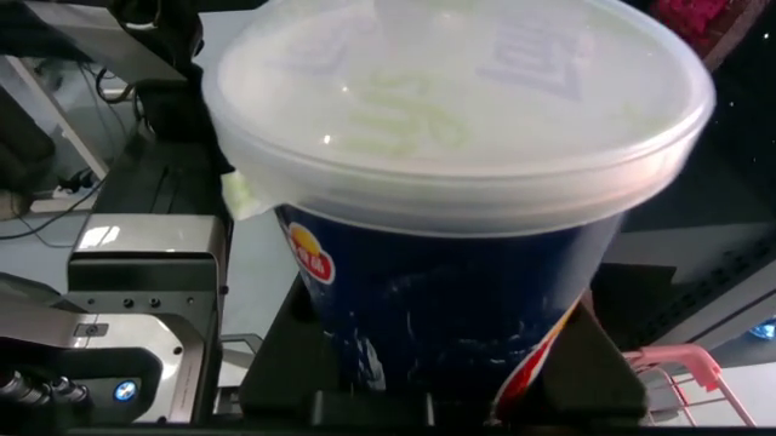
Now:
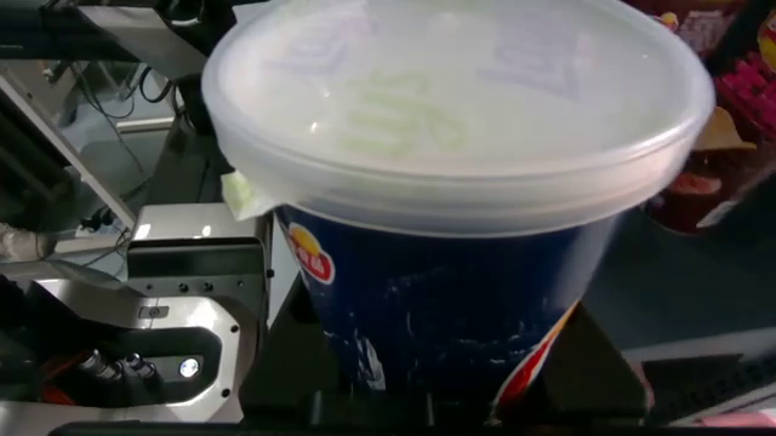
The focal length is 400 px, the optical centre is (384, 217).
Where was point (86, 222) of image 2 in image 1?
[65, 183]
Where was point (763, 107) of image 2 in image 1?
[694, 18]
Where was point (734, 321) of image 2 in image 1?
[665, 227]
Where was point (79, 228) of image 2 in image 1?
[57, 189]
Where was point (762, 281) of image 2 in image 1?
[694, 199]
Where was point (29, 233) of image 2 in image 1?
[4, 191]
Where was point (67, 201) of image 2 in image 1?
[47, 162]
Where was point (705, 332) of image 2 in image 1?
[639, 233]
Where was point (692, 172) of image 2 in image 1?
hidden
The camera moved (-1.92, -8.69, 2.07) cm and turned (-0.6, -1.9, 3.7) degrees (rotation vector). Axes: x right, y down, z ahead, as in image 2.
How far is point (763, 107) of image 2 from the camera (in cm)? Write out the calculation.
Match in image 1: (694, 18)
Lens distortion: small
Without the rotation = (694, 18) rotated by (0.6, 1.9, -3.7) degrees = (703, -13)
Disparity in y = -13 − 107 = -120 px
Pixels from centre = -13 − 217 = -230 px
Depth = (focal length × move down − pixels from centre × move ahead) / disparity = (400 × (-8.69) − (-230) × 2.07) / (-120) = (-3476 − (-476.1)) / (-120) = -2999.9 / (-120) = 25.0 cm
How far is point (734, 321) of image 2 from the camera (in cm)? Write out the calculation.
Match in image 1: (665, 227)
Lens distortion: small
Without the rotation = (665, 227) rotated by (0.6, 1.9, -3.7) degrees = (685, 204)
Disparity in y = 204 − 321 = -117 px
Pixels from centre = 204 − 217 = -13 px
Depth = (focal length × move down − pixels from centre × move ahead) / disparity = (400 × (-8.69) − (-13) × 2.07) / (-117) = (-3476 − (-26.91)) / (-117) = -3449.09 / (-117) = 29.5 cm
